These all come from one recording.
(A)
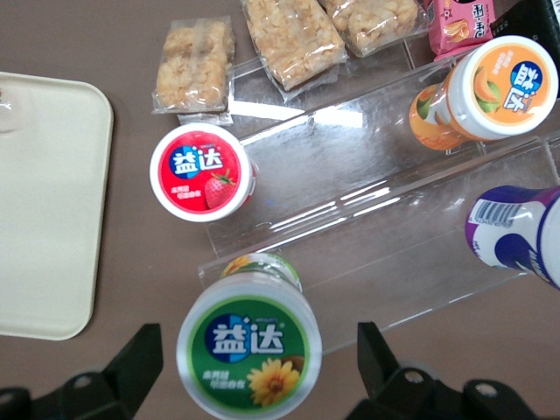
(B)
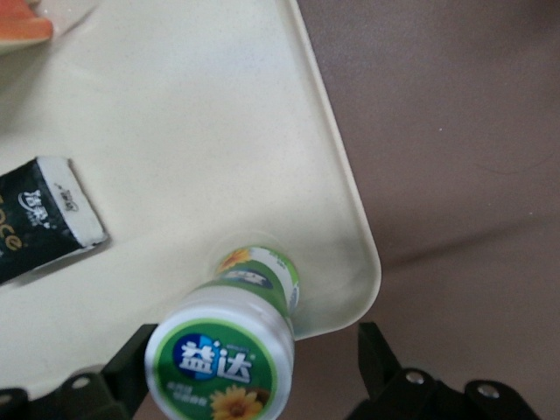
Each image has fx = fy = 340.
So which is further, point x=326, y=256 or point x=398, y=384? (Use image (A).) point x=326, y=256
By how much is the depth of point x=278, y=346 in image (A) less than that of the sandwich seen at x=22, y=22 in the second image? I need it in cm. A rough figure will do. 5
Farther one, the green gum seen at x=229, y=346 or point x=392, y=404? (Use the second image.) green gum seen at x=229, y=346
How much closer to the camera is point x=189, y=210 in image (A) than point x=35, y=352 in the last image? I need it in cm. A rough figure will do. 4
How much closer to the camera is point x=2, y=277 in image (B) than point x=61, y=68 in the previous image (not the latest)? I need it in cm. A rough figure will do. 16
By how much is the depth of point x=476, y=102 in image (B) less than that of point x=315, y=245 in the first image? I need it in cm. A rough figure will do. 4
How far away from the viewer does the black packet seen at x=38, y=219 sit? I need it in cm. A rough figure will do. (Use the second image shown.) 18
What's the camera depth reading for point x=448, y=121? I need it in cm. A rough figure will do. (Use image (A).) 21
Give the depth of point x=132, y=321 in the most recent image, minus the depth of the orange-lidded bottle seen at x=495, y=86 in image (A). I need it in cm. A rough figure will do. 3
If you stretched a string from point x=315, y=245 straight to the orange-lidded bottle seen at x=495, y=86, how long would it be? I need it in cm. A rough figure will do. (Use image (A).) 14
